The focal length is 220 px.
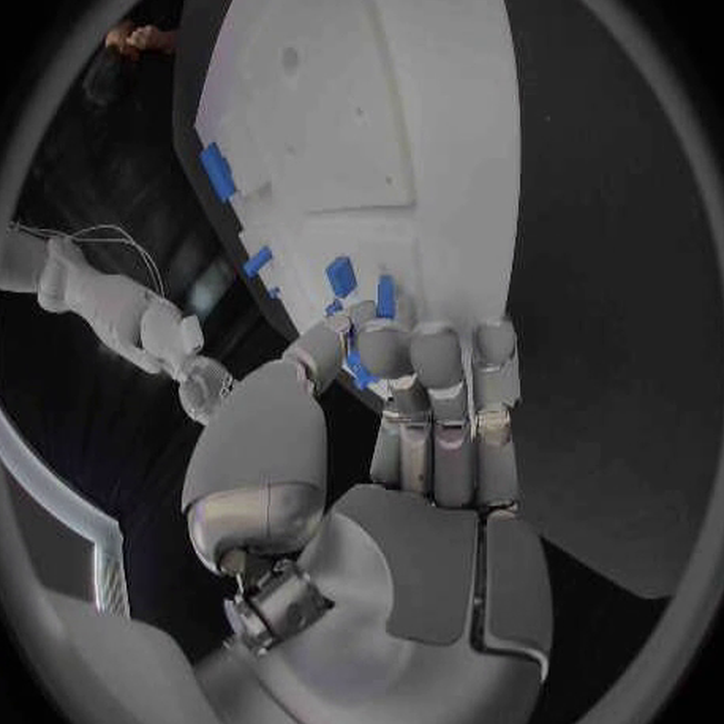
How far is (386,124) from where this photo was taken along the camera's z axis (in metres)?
0.075

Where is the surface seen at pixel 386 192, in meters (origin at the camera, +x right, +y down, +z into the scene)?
(0.013, -0.073, 0.101)

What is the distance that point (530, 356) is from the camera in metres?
0.109

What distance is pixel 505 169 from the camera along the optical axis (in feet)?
0.204

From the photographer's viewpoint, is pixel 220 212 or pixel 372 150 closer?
pixel 372 150

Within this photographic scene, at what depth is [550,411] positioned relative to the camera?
0.116 meters

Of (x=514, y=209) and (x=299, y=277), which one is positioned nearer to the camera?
(x=514, y=209)

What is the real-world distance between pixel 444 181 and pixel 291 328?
1.603 feet

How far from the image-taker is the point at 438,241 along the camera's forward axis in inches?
4.21

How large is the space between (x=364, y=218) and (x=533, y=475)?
0.824 feet

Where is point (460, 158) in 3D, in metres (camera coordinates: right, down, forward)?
(0.043, -0.072, 0.072)

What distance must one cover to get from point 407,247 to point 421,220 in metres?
0.015

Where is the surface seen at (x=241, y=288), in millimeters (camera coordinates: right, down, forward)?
(-737, -359, 1159)

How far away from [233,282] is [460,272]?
1331 mm

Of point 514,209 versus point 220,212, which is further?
point 220,212

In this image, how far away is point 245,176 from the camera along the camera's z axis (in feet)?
0.519

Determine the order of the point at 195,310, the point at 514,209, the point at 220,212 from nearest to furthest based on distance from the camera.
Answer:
1. the point at 514,209
2. the point at 220,212
3. the point at 195,310

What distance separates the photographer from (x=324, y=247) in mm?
176

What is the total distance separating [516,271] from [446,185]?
4.9cm

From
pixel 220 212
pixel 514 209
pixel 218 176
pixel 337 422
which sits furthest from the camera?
pixel 337 422

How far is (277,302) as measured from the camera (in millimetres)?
465

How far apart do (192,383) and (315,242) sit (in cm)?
30.8

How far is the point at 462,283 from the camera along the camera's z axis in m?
0.113
